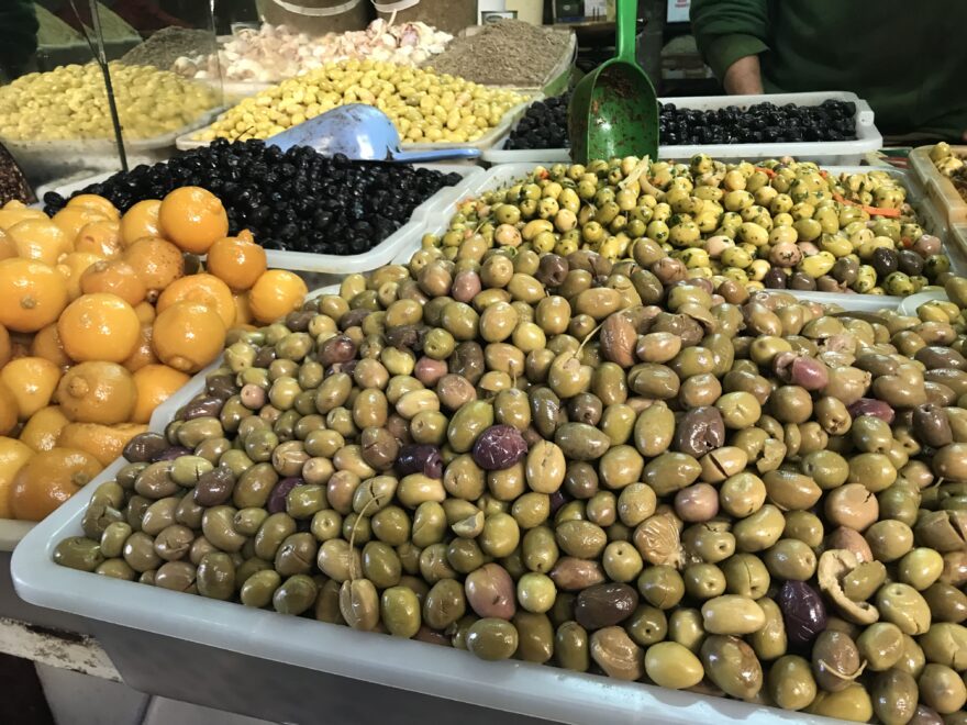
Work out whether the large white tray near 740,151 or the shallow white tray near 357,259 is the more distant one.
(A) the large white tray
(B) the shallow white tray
A
